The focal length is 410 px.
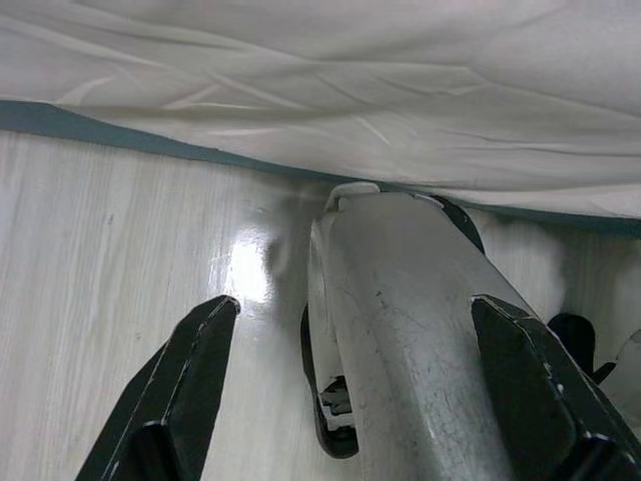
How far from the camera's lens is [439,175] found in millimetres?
296

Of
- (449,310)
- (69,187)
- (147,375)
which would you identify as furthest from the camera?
(69,187)

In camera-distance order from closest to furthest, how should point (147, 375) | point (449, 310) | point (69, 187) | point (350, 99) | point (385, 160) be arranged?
point (147, 375) < point (449, 310) < point (350, 99) < point (385, 160) < point (69, 187)

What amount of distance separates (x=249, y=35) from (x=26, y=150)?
1.569ft

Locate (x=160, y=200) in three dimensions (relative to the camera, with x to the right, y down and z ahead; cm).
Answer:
(-20.6, -5.1, 52.1)

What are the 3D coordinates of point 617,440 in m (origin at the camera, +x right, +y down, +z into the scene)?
(0.049, 0.033, 0.066)

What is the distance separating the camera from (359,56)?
173 millimetres

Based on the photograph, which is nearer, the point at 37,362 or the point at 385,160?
the point at 385,160

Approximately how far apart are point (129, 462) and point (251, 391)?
1.636ft

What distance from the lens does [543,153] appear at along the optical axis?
0.819 ft

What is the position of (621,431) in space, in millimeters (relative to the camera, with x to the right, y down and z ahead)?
(50, 32, 67)

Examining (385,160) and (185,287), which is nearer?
(385,160)

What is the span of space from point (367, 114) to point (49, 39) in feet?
0.547

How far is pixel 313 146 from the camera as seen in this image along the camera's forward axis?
0.284 meters

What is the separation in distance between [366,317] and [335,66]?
114 millimetres

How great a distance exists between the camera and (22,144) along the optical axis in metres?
0.504

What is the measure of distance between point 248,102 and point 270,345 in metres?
0.369

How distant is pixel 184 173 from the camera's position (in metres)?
0.522

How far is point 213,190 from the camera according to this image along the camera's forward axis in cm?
52.8

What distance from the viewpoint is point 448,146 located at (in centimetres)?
26.2

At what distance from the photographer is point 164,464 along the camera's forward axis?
7.2cm

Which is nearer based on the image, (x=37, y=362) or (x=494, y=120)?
(x=494, y=120)

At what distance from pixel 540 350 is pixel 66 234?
0.566m
